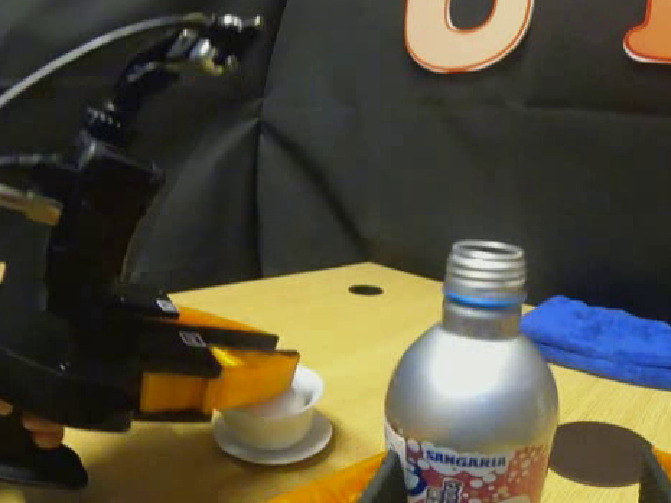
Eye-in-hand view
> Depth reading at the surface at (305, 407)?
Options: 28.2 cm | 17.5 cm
28.2 cm
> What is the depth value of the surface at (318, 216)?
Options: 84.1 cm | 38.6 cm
84.1 cm
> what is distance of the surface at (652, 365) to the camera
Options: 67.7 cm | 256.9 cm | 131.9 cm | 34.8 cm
34.8 cm
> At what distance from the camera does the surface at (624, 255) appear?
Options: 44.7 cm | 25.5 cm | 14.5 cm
44.7 cm
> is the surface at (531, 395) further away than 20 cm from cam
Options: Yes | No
No
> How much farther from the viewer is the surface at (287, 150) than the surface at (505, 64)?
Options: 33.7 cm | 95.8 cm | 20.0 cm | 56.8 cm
33.7 cm
